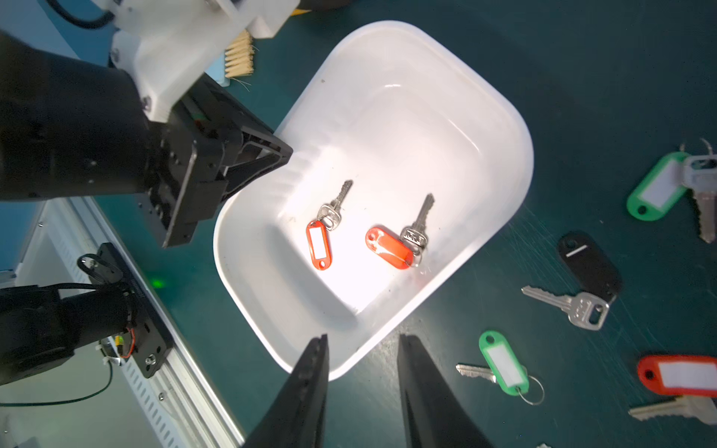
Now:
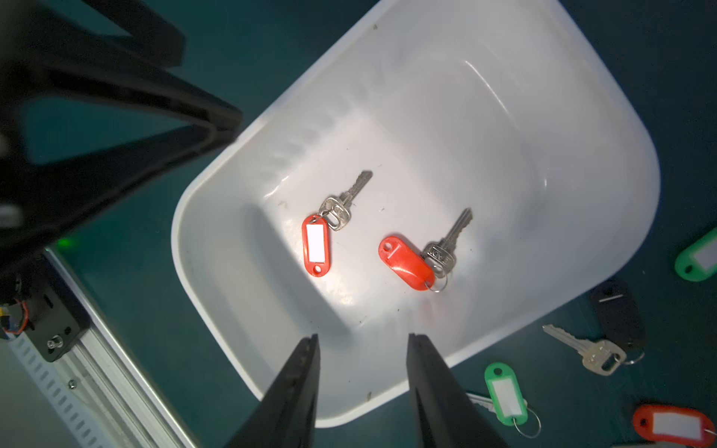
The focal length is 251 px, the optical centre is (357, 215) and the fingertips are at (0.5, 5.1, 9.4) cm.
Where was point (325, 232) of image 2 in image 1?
[324, 233]
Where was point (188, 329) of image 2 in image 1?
[238, 336]
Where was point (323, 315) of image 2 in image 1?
[331, 305]
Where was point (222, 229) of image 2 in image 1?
[249, 241]
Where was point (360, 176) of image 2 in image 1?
[344, 185]
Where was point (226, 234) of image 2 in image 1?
[252, 244]
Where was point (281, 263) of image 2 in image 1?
[296, 266]
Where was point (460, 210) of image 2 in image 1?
[424, 197]
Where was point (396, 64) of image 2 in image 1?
[352, 100]
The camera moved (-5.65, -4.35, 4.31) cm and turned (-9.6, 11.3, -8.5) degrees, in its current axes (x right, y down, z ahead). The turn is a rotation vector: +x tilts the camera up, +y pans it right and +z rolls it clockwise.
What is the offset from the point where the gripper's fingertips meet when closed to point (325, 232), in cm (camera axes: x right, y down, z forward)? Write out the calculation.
In image 1: (324, 233)
Lens distortion: small
Without the rotation = (324, 233) rotated by (9.6, -11.3, 8.5) degrees = (272, 182)
Shift in x = 272 - 325 = -53 px
Pixels from centre = 272 - 357 = -85 px
Depth = (focal length · move right - pixels from centre · move ahead) / shift = (251 · (-5.65) - (-85) · 4.31) / (-53) = (-1418.15 - (-366.35)) / (-53) = -1051.8 / (-53) = 19.8 cm
Right of the camera = (x - centre x) · depth / focal length = (325 - 357) · 19.8 / 251 = -2.5 cm
Down from the camera = (y - centre y) · depth / focal length = (232 - 215) · 19.8 / 251 = 1.3 cm
From the fingertips = (right, down, depth) - fingertips = (-2.5, 1.3, 19.8) - (0.5, 5.1, 9.4) = (-3.0, -3.8, 10.4) cm
Between the fingers? no
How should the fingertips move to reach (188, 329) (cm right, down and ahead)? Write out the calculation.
In image 1: (238, 336)
Lens distortion: small
Without the rotation = (238, 336) rotated by (9.6, -11.3, 8.5) degrees = (165, 276)
Shift in y = 276 - 329 = -53 px
Pixels from centre = 276 - 215 = 61 px
Depth = (focal length · move down - pixels from centre · move ahead) / shift = (251 · (-4.35) - 61 · 4.31) / (-53) = (-1091.85 - 262.91) / (-53) = -1354.76 / (-53) = 25.6 cm
Right of the camera ≈ -17.3 cm
Down from the camera ≈ 10.8 cm
From the fingertips = (right, down, depth) - fingertips = (-17.3, 10.8, 25.6) - (0.5, 5.1, 9.4) = (-17.8, 5.7, 16.2) cm
Between the fingers? no
